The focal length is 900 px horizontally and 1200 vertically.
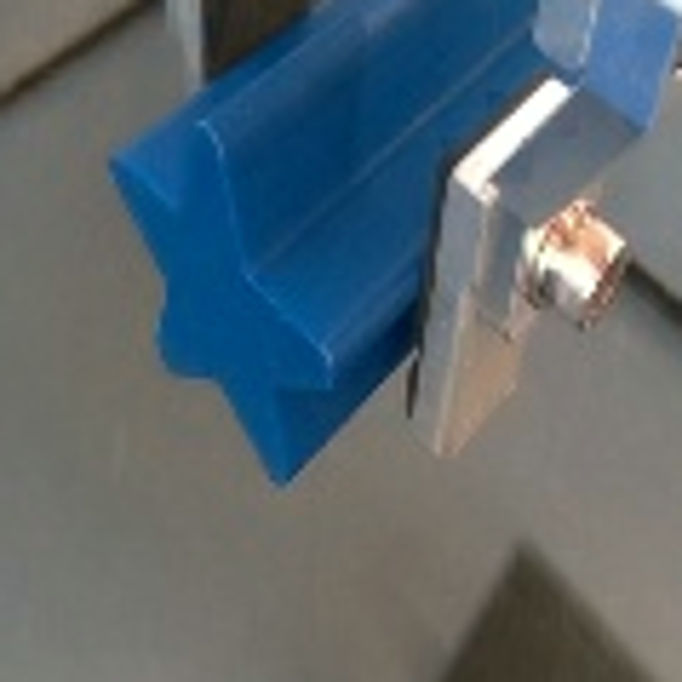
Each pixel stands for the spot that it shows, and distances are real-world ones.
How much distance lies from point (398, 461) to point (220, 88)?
0.589ft

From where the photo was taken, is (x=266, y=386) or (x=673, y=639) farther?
(x=673, y=639)

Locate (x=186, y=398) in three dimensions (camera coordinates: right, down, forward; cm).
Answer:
(-5.3, 1.5, 30.4)

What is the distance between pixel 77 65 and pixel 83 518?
0.17 metres

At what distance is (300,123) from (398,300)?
0.076 feet

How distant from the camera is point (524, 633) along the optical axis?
241mm

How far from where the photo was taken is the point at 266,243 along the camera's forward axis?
12.5 cm

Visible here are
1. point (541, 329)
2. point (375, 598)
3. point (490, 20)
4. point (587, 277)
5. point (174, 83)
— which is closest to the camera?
point (587, 277)

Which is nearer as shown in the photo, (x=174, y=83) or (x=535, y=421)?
(x=535, y=421)

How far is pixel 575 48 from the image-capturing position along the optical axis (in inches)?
4.11

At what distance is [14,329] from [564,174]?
9.75 inches

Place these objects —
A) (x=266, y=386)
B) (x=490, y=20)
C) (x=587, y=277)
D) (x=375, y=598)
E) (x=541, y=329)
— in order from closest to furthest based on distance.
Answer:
(x=587, y=277), (x=266, y=386), (x=490, y=20), (x=375, y=598), (x=541, y=329)

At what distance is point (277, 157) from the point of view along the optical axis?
12.5cm

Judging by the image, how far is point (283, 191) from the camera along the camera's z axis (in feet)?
0.42

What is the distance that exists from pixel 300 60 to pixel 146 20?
0.29 metres

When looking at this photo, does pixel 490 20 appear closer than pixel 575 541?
Yes

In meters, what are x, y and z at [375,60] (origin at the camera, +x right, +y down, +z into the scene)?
(0.005, -0.030, 0.135)

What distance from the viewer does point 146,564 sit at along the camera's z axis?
271mm

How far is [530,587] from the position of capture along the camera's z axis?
0.24 metres

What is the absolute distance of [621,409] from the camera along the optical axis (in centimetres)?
31.8

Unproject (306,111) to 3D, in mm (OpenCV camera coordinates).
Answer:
(-5, -24, 128)

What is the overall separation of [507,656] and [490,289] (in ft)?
0.50

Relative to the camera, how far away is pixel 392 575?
0.909 feet
